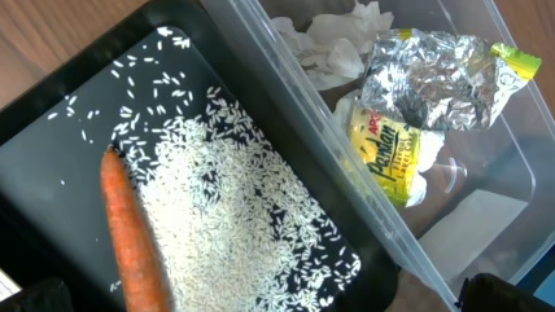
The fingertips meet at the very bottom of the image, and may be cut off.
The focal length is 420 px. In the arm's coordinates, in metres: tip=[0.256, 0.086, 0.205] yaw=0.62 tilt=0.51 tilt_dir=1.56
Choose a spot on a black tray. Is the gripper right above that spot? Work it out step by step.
Black tray: pixel (31, 241)
Spot straight below the gripper: (166, 182)
Offset right in the image ≈ -0.087 m
Offset up in the image ≈ -0.037 m
Image right, in the arm's axes = (cos(yaw), sin(yaw)) = (cos(0.62), sin(0.62)) = (0.814, 0.581)
Image up, in the arm's axes = (-sin(yaw), cos(yaw)) = (-0.581, 0.814)
Move = offset right · image right + offset up · image up = -0.087 · (0.814, 0.581) + (-0.037) · (-0.581, 0.814) = (-0.049, -0.081) m
New position = tip + move = (0.256, 0.086) + (-0.049, -0.081) = (0.207, 0.005) m
Length of the move = √((-0.049)² + (-0.081)²) = 0.095 m
Lined up (within 0.02 m)? 0.095 ≥ 0.02, so no
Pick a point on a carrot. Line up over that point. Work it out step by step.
Carrot: pixel (135, 251)
Spot straight below the gripper: (166, 182)
Offset right in the image ≈ -0.022 m
Offset up in the image ≈ -0.042 m
Image right, in the arm's axes = (cos(yaw), sin(yaw)) = (cos(0.62), sin(0.62)) = (0.814, 0.581)
Image up, in the arm's axes = (-sin(yaw), cos(yaw)) = (-0.581, 0.814)
Move = offset right · image right + offset up · image up = -0.022 · (0.814, 0.581) + (-0.042) · (-0.581, 0.814) = (0.006, -0.047) m
New position = tip + move = (0.256, 0.086) + (0.006, -0.047) = (0.262, 0.039) m
Length of the move = √(0.006² + (-0.047)²) = 0.047 m
Lined up before the move (within 0.02 m)? 0.047 ≥ 0.02, so no
